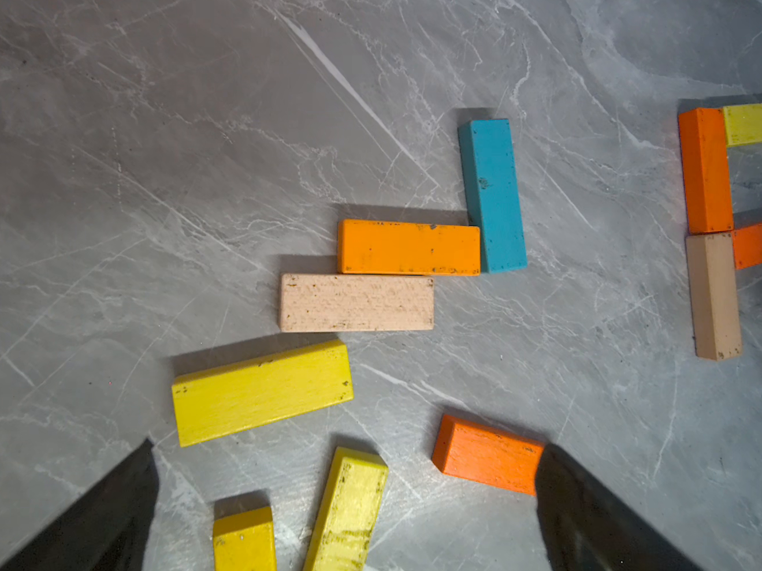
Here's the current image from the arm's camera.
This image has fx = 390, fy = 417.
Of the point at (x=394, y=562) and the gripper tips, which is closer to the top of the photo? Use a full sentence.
The gripper tips are closer to the top edge than the point at (x=394, y=562).

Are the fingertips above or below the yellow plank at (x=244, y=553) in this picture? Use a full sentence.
The fingertips appear above the yellow plank at (x=244, y=553) in the picture.

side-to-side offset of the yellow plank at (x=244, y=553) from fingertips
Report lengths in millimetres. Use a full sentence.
Lining my fingers up with the yellow plank at (x=244, y=553) takes a sideways move of 52 mm to the left.

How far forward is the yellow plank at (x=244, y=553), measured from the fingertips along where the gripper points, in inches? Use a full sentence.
The forward distance from the fingertips along the approach axis to the yellow plank at (x=244, y=553) is 1.8 in.

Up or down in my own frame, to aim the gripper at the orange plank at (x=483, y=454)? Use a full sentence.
In the gripper's frame, pointing straight at the orange plank at (x=483, y=454) requires the gripper to move down.

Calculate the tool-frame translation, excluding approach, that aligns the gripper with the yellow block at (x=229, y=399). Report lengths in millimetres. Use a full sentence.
To center the yellow block at (x=229, y=399) on the tool axis, the gripper moves 60 mm to the left and 61 mm down.

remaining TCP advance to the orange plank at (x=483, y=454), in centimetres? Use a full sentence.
The approach depth from the fingertips to the orange plank at (x=483, y=454) is about 9.2 cm.

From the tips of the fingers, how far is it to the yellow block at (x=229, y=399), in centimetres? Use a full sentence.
The separation between the fingertips and the yellow block at (x=229, y=399) measures 11.5 cm.

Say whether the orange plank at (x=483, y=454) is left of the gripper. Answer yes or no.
no

